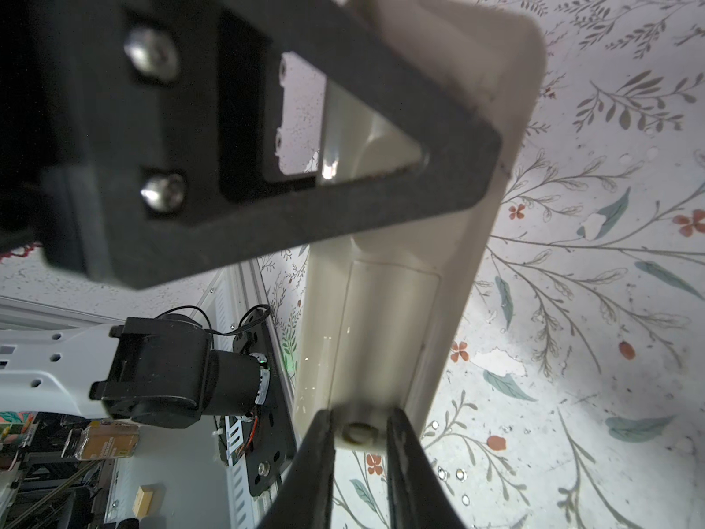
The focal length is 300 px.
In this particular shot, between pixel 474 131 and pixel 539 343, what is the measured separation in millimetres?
164

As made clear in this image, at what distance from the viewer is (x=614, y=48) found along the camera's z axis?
0.652 ft

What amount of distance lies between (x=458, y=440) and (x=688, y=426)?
109 mm

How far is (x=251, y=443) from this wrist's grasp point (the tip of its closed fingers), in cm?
29.1

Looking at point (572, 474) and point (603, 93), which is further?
point (603, 93)

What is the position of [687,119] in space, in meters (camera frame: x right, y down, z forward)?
(0.189, -0.076, 0.159)

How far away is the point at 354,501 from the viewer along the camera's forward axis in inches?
9.07

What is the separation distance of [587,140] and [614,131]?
1.4 cm

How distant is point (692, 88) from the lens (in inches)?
6.36

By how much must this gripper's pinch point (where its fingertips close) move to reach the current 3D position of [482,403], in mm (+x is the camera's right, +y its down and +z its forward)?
(82, 34, 93)

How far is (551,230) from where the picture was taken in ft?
0.626

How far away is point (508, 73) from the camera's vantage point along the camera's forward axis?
60 mm

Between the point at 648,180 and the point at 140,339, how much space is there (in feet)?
1.272

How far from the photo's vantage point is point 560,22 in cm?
23.5

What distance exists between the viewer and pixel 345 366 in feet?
0.293

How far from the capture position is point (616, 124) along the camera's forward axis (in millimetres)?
183

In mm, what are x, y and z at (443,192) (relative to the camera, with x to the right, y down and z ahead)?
(19, -14, 62)

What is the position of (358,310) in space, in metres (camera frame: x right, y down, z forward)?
(0.002, 0.012, 0.082)

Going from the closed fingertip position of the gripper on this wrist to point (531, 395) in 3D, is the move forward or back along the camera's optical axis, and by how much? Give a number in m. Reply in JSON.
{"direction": "forward", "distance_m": 0.076}

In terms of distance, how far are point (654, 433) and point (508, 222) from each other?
0.432ft

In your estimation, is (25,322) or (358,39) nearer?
(358,39)

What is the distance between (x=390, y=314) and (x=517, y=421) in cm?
14.5

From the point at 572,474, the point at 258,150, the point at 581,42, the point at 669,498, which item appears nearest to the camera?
the point at 258,150

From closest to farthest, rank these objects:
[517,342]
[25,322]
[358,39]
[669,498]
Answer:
[358,39] < [669,498] < [517,342] < [25,322]

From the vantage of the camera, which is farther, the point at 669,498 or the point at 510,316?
the point at 510,316

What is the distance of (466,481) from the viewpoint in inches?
7.13

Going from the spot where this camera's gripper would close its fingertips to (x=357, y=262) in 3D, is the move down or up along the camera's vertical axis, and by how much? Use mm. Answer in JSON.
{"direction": "up", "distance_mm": 49}
